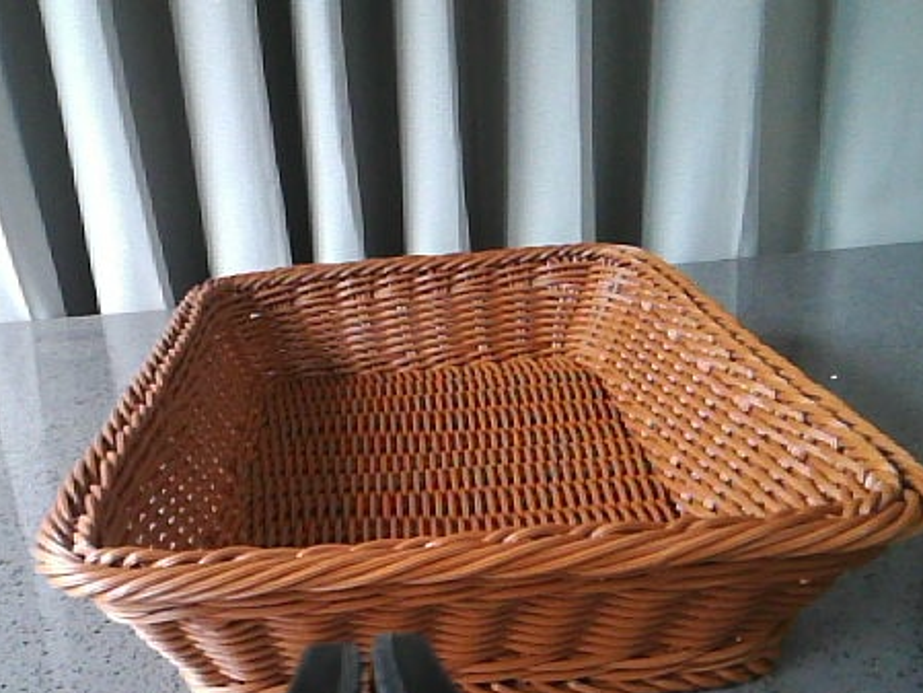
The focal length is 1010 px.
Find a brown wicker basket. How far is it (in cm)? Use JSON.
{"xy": [531, 457], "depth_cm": 44.7}
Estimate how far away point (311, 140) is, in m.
0.731
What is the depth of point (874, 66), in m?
0.733
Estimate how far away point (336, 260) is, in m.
0.762
